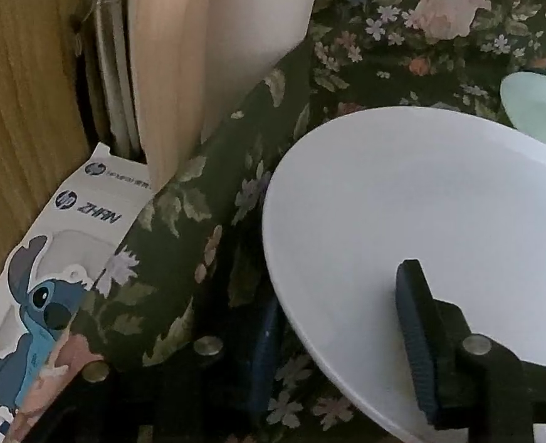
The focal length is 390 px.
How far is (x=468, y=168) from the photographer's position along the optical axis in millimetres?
171

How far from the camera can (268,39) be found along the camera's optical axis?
131 mm

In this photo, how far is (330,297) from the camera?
0.113 meters

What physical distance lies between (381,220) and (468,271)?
4.2cm

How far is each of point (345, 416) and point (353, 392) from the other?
0.042 meters

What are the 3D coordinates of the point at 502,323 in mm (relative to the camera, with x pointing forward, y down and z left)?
(123, 42, -84)

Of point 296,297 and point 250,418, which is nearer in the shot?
point 250,418

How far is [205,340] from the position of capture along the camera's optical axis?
0.086 m

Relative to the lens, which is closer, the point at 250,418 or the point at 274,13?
the point at 250,418

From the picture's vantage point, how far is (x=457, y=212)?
0.515 feet

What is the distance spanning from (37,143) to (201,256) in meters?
0.083

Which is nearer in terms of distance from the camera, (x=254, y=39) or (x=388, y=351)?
(x=388, y=351)

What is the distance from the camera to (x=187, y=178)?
10.6 cm

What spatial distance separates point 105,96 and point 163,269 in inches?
3.86

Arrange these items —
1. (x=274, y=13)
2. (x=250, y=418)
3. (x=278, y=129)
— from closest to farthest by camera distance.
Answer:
(x=250, y=418)
(x=274, y=13)
(x=278, y=129)

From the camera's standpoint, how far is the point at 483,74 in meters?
0.276

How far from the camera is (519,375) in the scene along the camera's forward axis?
6.2 centimetres

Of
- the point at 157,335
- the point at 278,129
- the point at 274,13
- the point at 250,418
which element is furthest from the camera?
the point at 278,129

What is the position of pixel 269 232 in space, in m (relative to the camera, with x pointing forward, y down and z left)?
(0.119, 0.003, 0.001)

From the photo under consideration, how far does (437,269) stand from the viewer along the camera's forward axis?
0.453ft

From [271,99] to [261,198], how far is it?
0.040 m

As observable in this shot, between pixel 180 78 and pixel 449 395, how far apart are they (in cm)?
9.9

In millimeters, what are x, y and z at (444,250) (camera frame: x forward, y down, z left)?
(144, 13, -68)
